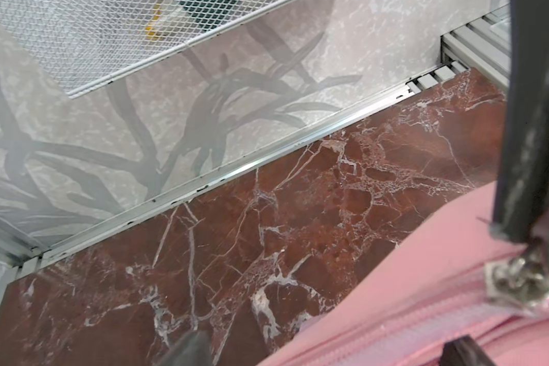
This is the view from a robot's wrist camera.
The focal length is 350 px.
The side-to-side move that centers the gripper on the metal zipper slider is 0.038 m to the right.
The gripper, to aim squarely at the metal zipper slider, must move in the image up.
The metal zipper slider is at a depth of 0.068 m.
